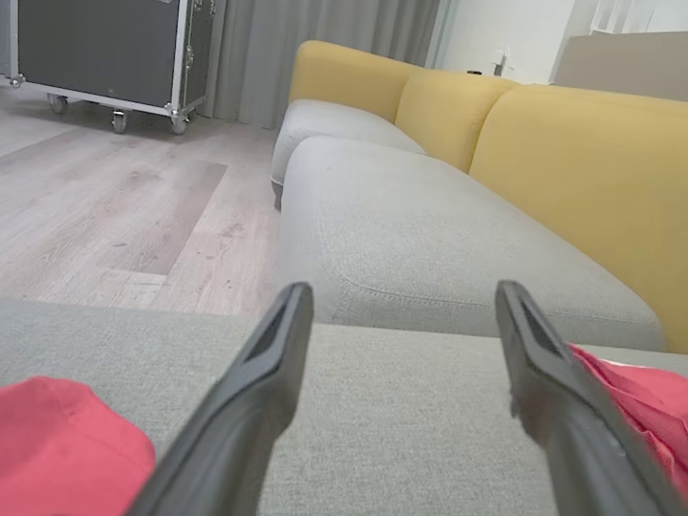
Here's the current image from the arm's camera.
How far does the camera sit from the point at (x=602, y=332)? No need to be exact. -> I'd estimate 63 centimetres.
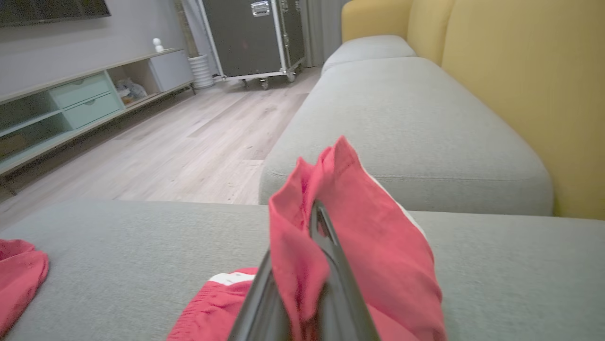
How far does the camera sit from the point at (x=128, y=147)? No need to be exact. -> I'd estimate 163 centimetres.
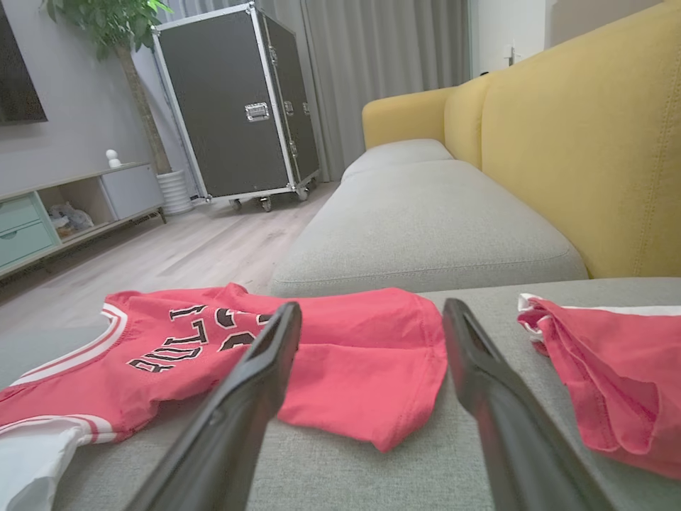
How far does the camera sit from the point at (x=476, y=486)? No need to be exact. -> I'd estimate 18 centimetres.
